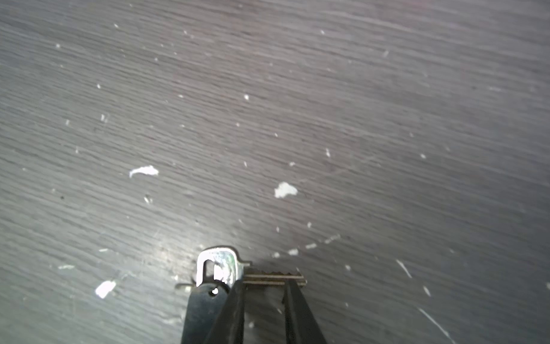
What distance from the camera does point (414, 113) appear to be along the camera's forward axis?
10.2cm

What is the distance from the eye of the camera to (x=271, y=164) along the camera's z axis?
10.2 cm

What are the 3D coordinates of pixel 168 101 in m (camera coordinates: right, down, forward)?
(-0.058, -0.036, 0.107)

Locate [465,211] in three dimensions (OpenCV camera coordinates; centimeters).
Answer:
(8.8, 1.7, 9.8)

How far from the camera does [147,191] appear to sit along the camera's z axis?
0.339 feet

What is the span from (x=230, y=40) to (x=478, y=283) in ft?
0.535

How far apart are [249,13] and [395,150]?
10.2cm

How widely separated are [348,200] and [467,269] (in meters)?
0.059

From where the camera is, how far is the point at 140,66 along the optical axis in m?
0.109

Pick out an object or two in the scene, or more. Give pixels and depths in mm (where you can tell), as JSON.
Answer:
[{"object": "table", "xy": [363, 117], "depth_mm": 103}, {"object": "black fob", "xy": [200, 313]}]

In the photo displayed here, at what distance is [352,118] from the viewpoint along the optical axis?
10.3 centimetres

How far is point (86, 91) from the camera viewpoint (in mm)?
109

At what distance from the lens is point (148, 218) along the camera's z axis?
4.02 inches

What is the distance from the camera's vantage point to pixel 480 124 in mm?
101

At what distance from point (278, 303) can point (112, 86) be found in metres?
0.140
